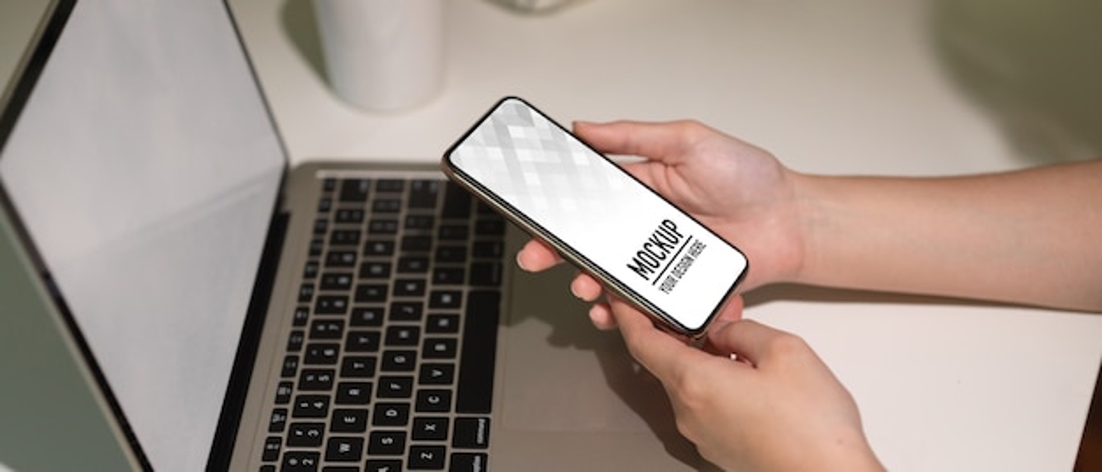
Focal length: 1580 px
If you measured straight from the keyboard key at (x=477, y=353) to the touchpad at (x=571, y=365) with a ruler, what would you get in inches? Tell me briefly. The distance from the keyboard key at (x=477, y=353) to the touchpad at (x=571, y=365) is 1.8 inches.
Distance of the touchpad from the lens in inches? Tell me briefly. The z-distance from the camera to the touchpad is 30.6 inches.
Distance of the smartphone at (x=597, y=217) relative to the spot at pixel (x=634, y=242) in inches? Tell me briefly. The distance separating the spot at pixel (x=634, y=242) and the smartphone at (x=597, y=217) is roughly 0.8 inches.
